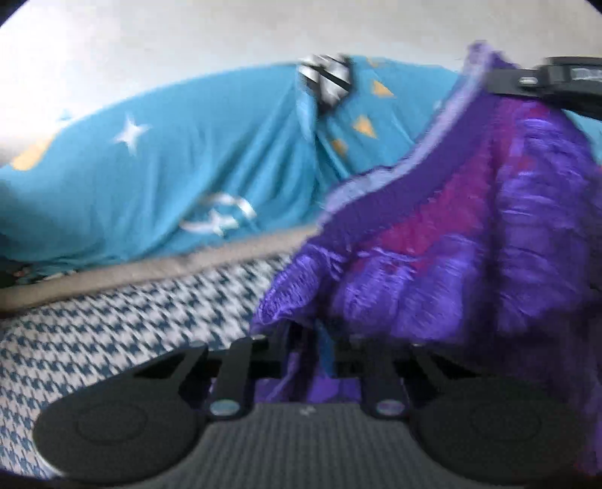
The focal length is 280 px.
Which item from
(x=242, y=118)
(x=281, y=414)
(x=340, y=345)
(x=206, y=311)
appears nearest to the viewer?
(x=281, y=414)

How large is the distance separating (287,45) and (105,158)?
242mm

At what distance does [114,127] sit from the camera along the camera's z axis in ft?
0.69

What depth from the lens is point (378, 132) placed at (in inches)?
9.69

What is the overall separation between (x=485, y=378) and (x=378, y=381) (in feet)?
0.12

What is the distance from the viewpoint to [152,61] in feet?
0.79

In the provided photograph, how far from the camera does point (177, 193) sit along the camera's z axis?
0.797 feet

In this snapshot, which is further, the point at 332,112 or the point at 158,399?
the point at 332,112

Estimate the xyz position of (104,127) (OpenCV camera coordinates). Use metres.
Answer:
(-0.207, -0.133, 0.208)

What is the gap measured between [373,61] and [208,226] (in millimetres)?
234

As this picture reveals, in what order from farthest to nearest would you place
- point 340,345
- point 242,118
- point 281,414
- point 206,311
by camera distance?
1. point 242,118
2. point 206,311
3. point 340,345
4. point 281,414

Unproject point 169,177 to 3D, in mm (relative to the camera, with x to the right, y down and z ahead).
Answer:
(-131, -77, 237)

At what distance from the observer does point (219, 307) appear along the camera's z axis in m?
0.20

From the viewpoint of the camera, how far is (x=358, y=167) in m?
0.25

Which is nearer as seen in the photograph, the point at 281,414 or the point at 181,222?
the point at 281,414

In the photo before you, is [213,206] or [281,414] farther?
[213,206]

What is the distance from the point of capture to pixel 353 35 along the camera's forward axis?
0.868ft

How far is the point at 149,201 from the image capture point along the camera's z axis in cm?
24.2

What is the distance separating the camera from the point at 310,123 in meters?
0.23

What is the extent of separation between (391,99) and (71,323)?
37.5cm

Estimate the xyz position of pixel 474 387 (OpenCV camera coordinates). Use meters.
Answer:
(0.049, 0.038, 0.066)

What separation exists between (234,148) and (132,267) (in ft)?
0.49

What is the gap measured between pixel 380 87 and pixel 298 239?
0.562 feet
